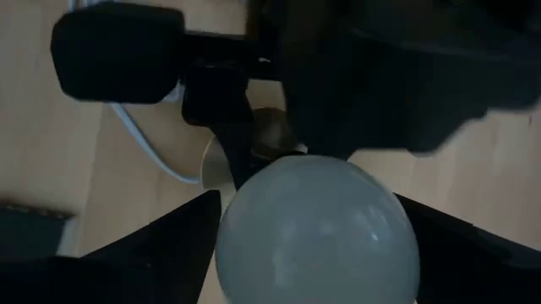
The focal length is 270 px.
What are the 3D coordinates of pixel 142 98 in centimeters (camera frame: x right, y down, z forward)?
(-4.6, -2.0, 9.7)

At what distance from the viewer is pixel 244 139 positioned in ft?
0.439

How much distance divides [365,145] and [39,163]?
212mm

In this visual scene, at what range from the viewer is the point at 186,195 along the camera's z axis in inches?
8.07

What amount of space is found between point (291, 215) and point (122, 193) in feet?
0.547

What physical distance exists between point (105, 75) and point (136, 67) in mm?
11

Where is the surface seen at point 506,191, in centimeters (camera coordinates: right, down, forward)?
(23.4, 3.7, 27.2)

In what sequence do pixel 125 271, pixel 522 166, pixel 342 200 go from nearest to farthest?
pixel 125 271 → pixel 342 200 → pixel 522 166

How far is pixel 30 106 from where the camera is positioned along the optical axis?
178mm

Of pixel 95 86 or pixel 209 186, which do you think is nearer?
pixel 95 86

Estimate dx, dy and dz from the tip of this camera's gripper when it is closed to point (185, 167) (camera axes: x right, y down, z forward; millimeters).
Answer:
(-75, -9, 94)

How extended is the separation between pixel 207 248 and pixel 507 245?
0.083 m

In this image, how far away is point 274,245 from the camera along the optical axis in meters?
0.072

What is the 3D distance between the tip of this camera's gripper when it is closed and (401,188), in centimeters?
17.2

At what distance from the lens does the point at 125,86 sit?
0.093m

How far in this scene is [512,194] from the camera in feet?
0.901

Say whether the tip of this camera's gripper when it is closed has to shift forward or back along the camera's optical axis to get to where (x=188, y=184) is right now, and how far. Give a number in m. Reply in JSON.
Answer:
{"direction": "forward", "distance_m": 0.095}

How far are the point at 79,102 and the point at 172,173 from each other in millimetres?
78

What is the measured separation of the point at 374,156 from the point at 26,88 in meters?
0.257

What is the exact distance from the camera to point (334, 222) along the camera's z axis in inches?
2.79

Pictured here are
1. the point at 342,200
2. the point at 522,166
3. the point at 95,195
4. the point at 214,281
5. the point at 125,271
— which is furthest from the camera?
the point at 522,166

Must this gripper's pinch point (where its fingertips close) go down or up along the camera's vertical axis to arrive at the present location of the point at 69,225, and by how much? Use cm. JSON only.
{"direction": "down", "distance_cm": 2.9}

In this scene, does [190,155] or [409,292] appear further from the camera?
[190,155]

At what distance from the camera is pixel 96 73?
90 mm

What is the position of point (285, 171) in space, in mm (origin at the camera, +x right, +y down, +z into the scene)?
(4, 5, 80)

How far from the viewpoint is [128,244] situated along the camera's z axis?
6.5cm

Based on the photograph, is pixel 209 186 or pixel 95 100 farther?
pixel 209 186
